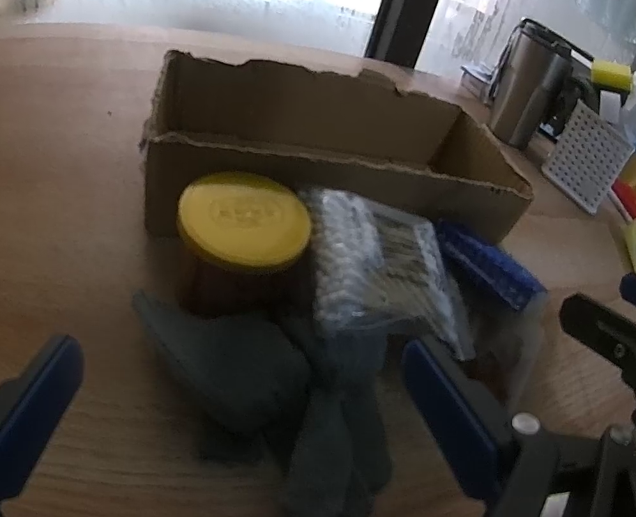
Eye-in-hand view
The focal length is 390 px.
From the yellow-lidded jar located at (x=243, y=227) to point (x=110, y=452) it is 11.3 cm.
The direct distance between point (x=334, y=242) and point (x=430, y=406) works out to 8.7 cm.
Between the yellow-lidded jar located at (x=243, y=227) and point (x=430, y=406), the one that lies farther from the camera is the yellow-lidded jar located at (x=243, y=227).
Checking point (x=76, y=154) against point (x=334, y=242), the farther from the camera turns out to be point (x=76, y=154).
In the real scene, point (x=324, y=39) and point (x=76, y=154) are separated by 50.1 cm, point to point.
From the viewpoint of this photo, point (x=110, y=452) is 13.3 cm away.
